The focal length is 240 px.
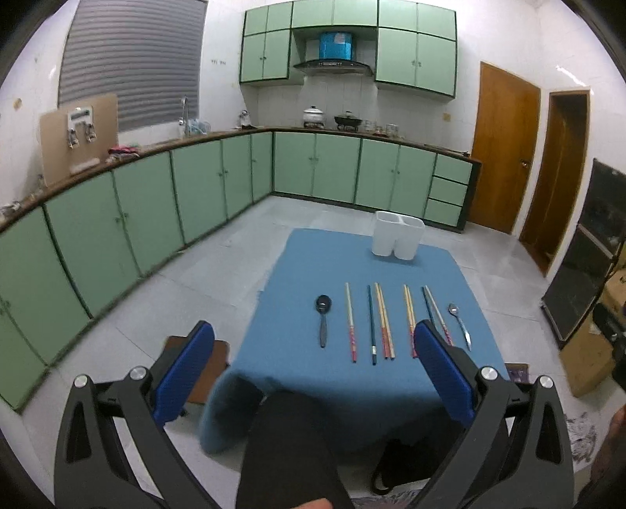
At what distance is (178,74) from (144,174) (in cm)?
123.2

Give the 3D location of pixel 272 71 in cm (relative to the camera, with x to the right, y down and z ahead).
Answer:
(-45.8, -205.5, 205.0)

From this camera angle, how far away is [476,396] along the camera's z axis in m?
0.061

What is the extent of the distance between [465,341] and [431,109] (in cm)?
268.3

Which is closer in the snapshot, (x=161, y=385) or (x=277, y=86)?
(x=161, y=385)

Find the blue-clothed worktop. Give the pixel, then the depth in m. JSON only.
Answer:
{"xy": [297, 266], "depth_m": 0.676}

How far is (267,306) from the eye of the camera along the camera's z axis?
53.7 centimetres

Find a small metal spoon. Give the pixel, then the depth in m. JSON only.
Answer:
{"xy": [460, 325], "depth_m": 0.500}

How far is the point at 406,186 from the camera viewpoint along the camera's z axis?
2188mm

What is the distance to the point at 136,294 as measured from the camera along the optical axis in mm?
1186

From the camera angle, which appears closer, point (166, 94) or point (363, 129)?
point (166, 94)

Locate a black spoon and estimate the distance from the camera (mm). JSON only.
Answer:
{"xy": [323, 319], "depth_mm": 512}

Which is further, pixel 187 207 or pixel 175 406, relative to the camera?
pixel 187 207

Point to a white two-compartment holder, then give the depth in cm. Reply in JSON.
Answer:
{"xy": [397, 235], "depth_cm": 70.2}

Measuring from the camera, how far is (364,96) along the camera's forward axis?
2.296 m

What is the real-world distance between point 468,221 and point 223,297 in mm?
2879

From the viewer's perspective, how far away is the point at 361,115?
243.0 cm

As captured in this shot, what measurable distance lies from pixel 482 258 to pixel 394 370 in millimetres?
2000

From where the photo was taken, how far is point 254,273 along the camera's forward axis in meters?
1.479

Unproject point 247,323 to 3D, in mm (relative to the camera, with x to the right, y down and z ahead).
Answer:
(-331, 325, 1132)

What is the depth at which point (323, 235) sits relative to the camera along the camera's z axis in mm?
845
